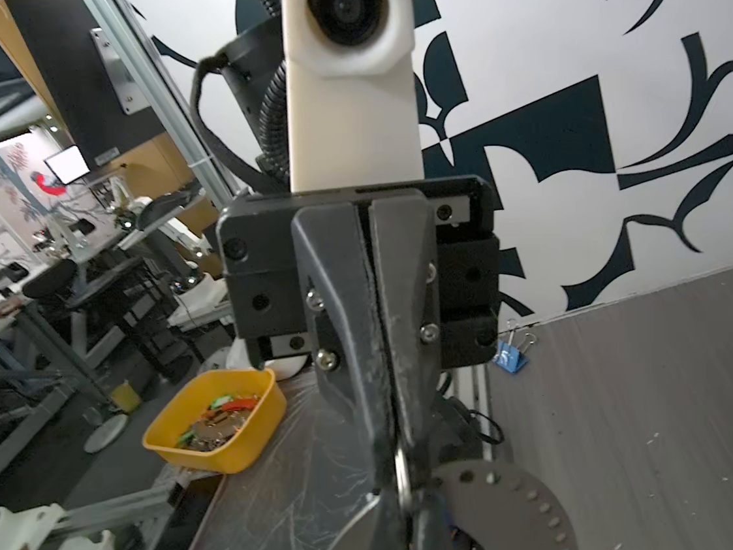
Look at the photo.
* **estimated depth of pixel (701, 36) (m):** 0.493
* **direct distance pixel (714, 49)–pixel (462, 154) (m):** 0.333
* **camera depth of pixel (534, 187) (m):** 0.626
* **pixel (714, 49) camera depth (m):** 0.497
* **3D dist pixel (616, 68) to pixel (534, 187) (m):** 0.176
* **camera depth of pixel (622, 241) (m):** 0.645
